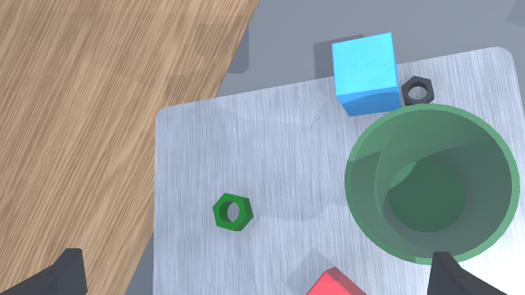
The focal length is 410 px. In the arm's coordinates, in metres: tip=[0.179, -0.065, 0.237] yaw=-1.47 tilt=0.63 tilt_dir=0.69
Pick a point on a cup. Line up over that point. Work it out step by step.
Cup: at (431, 183)
Going straight down, the gripper lands at: (353, 248)
Gap right in the image: about 0.053 m
Gap up in the image: about 0.043 m
Image right, in the arm's axes = (cos(yaw), sin(yaw)) = (cos(-1.47), sin(-1.47)) = (0.101, -0.995)
Image up, in the arm's axes = (-sin(yaw), cos(yaw)) = (0.995, 0.101)
Move = gap right * image right + gap up * image up = 0.053 * (0.101, -0.995) + 0.043 * (0.995, 0.101) = (0.048, -0.048) m
Goal = tip + move = (0.179, -0.065) + (0.048, -0.048) = (0.227, -0.113) m
Distance to move = sqrt(0.048^2 + (-0.048)^2) = 0.068 m
Already lined up (within 0.02 m)? 0.068 >= 0.02, so no
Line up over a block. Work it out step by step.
Block: at (366, 74)
Going straight down, the gripper lands at: (353, 248)
Gap right in the image: about 0.020 m
Gap up in the image: about 0.105 m
Image right, in the arm's axes = (cos(yaw), sin(yaw)) = (cos(-1.47), sin(-1.47)) = (0.101, -0.995)
Image up, in the arm's axes = (-sin(yaw), cos(yaw)) = (0.995, 0.101)
Move = gap right * image right + gap up * image up = 0.020 * (0.101, -0.995) + 0.105 * (0.995, 0.101) = (0.106, -0.009) m
Goal = tip + move = (0.179, -0.065) + (0.106, -0.009) = (0.285, -0.074) m
Distance to move = sqrt(0.106^2 + (-0.009)^2) = 0.106 m
Already lined up (within 0.02 m)? 0.106 >= 0.02, so no
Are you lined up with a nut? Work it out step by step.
Nut: at (223, 209)
Going straight down, the gripper lands at: (353, 248)
Gap right in the image: about -0.098 m
Gap up in the image: about 0.027 m
Image right, in the arm's axes = (cos(yaw), sin(yaw)) = (cos(-1.47), sin(-1.47)) = (0.101, -0.995)
Image up, in the arm's axes = (-sin(yaw), cos(yaw)) = (0.995, 0.101)
Move = gap right * image right + gap up * image up = -0.098 * (0.101, -0.995) + 0.027 * (0.995, 0.101) = (0.017, 0.100) m
Goal = tip + move = (0.179, -0.065) + (0.017, 0.100) = (0.196, 0.035) m
Distance to move = sqrt(0.017^2 + 0.100^2) = 0.101 m
Lined up (within 0.02 m)? 0.101 >= 0.02, so no
